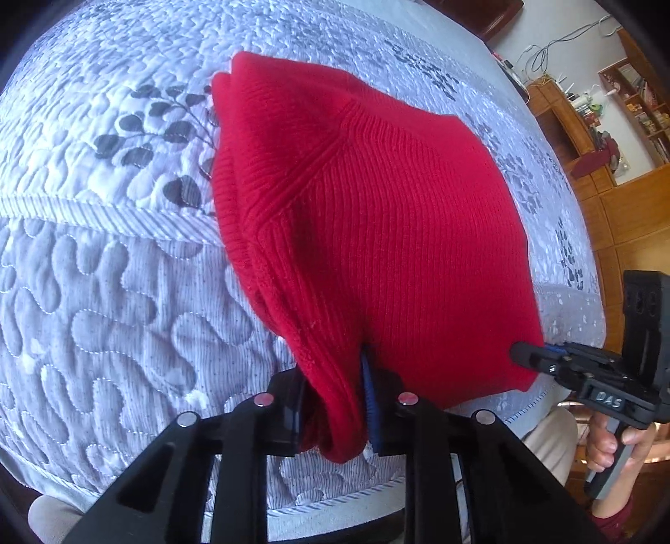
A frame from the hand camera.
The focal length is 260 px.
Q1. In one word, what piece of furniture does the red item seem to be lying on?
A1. Bed

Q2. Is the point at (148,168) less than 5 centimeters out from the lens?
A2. no

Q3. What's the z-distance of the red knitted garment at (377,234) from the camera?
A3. 12.6 centimeters

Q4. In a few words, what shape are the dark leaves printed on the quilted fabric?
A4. Rounded ovals

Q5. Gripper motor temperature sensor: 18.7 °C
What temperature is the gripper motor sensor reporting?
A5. The gripper motor sensor reports 18.7 °C.

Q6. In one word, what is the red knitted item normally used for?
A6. Wearing

